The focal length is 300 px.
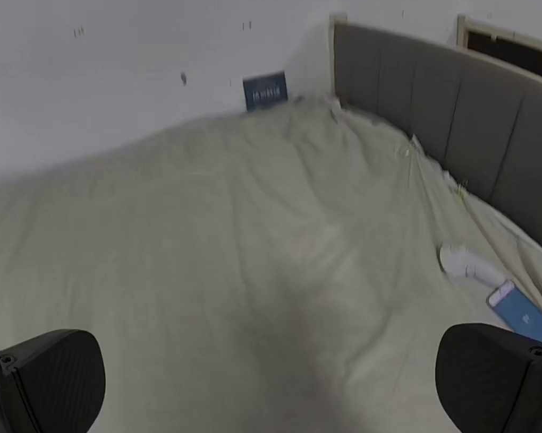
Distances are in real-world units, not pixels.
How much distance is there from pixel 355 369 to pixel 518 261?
36.2 centimetres

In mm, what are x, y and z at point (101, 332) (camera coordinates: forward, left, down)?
(457, 294, 212)

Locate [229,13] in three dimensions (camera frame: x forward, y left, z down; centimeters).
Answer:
(91.3, 15.2, -72.7)

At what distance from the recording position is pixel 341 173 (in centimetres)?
68.6

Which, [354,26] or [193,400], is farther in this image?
[354,26]

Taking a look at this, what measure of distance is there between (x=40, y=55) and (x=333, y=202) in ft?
3.630

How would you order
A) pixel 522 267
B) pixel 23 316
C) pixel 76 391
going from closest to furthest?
pixel 76 391, pixel 522 267, pixel 23 316

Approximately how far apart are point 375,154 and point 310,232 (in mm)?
299

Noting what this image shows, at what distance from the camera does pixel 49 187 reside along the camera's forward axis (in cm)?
80.5

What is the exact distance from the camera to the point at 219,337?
0.452 metres

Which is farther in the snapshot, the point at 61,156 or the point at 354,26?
the point at 61,156

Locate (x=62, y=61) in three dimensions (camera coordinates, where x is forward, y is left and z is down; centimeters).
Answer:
(81.4, 75.6, -53.1)

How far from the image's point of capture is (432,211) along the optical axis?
0.562 metres

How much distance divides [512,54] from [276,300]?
5.216ft

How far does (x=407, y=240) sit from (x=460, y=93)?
34.0 centimetres

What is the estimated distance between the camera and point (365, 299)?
18.52 inches

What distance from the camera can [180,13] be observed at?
86.0 centimetres

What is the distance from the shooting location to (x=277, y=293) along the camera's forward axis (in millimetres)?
499

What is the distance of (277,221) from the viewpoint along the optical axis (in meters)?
0.610

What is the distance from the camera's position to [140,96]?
100.9 cm

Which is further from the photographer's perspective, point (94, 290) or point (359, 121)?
point (359, 121)

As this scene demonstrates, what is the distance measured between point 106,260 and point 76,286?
8.5 cm

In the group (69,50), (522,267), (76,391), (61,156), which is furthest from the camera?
(61,156)
